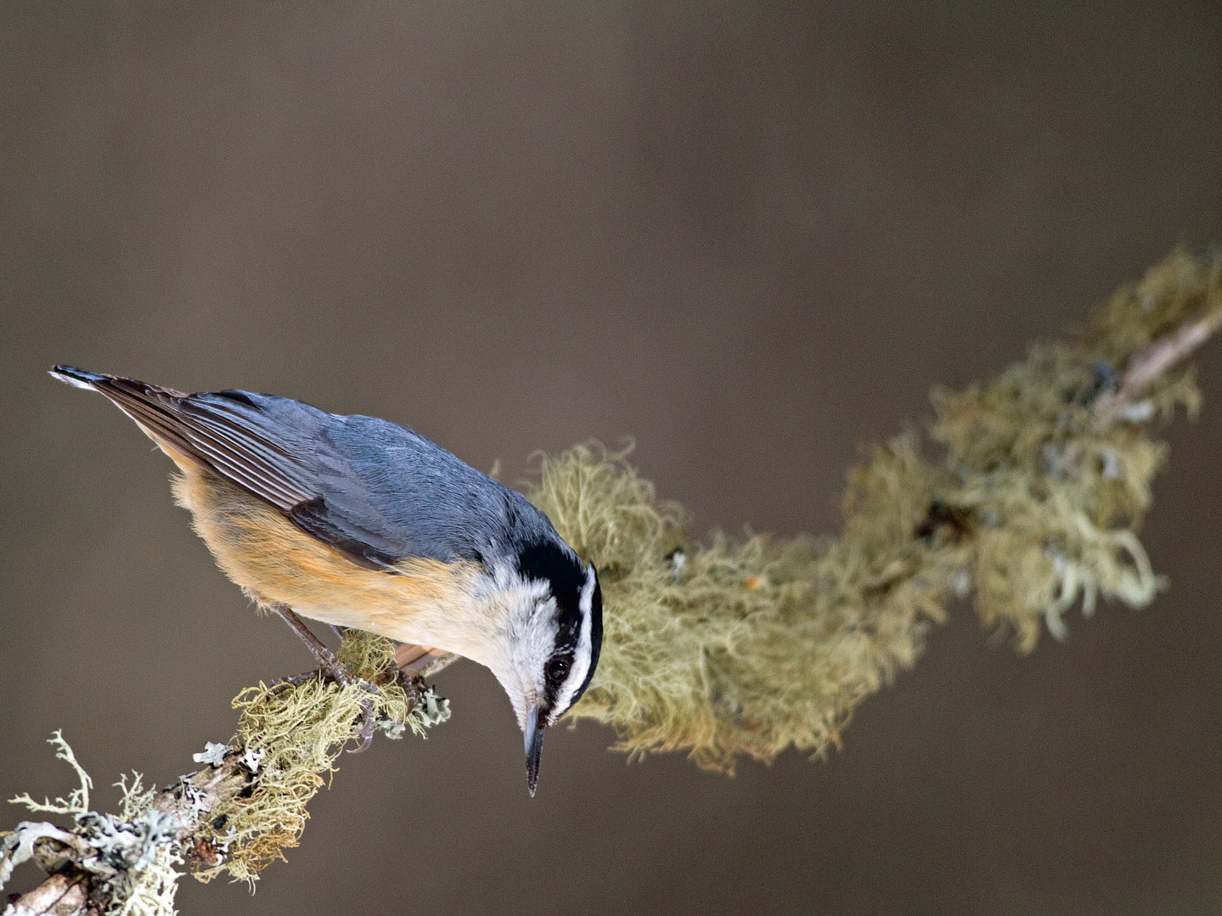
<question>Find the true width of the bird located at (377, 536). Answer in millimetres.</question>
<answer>38 mm.</answer>
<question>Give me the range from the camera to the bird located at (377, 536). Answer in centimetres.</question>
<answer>21.3 cm.</answer>
